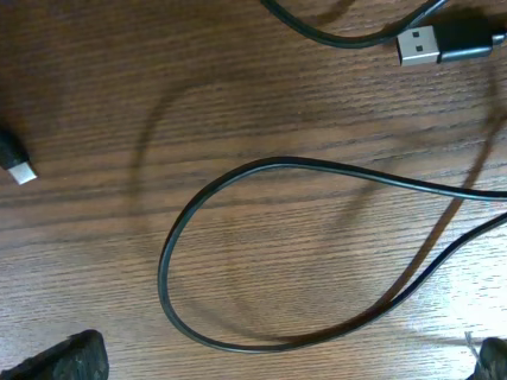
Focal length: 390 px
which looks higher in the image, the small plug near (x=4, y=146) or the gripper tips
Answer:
the small plug near (x=4, y=146)
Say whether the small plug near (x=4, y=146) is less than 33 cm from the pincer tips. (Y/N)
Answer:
Y
